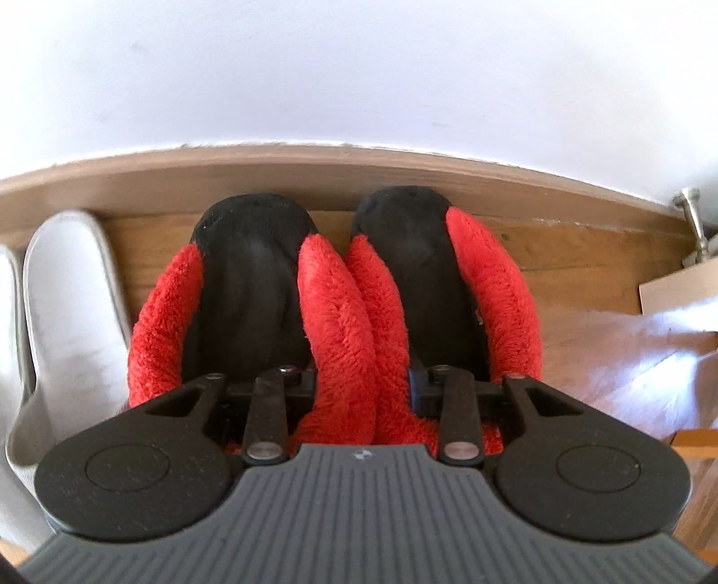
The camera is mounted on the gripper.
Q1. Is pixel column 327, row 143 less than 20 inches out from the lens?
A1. Yes.

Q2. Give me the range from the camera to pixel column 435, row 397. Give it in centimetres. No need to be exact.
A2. 9 centimetres.

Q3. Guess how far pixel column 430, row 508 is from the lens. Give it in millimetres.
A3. 41 millimetres.

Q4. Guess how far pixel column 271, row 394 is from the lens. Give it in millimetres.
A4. 81 millimetres.

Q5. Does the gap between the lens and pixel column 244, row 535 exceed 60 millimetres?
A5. No.

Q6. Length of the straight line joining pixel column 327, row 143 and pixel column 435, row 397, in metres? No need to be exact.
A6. 0.17 metres.

